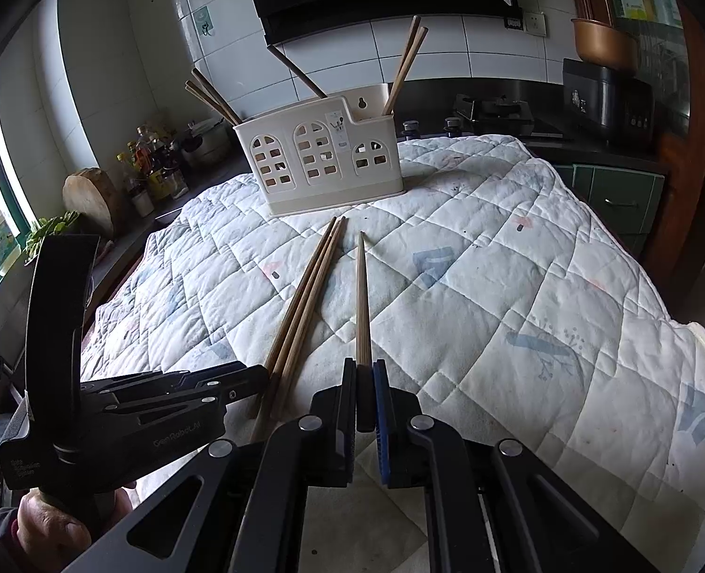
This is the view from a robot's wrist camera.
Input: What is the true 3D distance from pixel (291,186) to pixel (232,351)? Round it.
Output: Approx. 23 cm.
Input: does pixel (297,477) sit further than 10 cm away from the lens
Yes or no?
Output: No.
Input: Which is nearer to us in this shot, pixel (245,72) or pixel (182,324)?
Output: Pixel (182,324).
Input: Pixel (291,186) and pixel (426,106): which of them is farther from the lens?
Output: Pixel (426,106).
